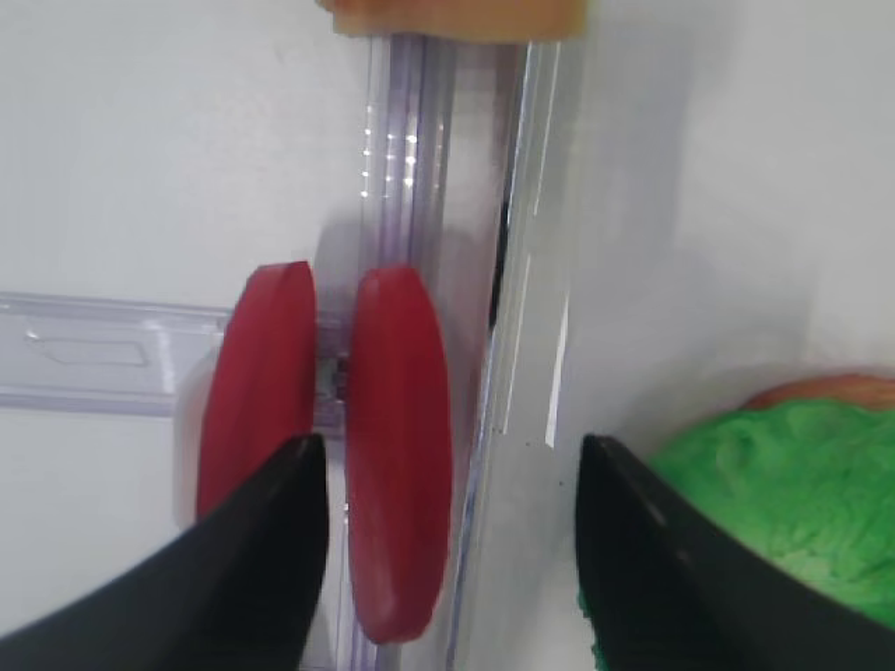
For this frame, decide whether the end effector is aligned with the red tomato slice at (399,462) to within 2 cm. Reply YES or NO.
YES.
